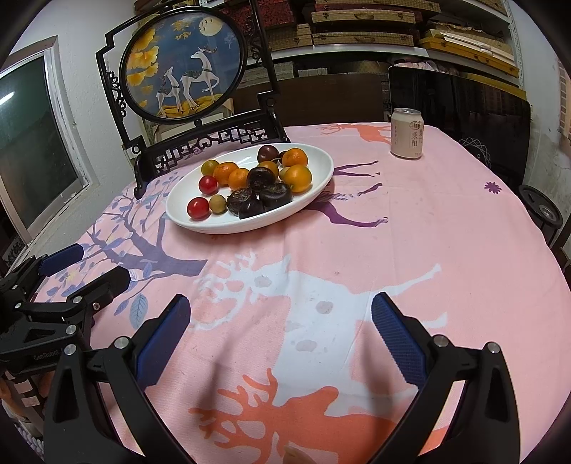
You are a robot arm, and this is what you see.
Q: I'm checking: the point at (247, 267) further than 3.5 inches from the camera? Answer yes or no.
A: yes
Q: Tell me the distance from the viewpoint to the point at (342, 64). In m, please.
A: 0.893 meters or so.
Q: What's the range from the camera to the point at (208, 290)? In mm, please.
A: Estimated at 202 millimeters.
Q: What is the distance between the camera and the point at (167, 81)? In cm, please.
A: Roughly 36.0 centimeters.
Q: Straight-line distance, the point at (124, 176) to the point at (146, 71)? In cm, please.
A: ~109.0 centimeters
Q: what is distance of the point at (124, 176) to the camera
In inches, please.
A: The depth is 44.7 inches.
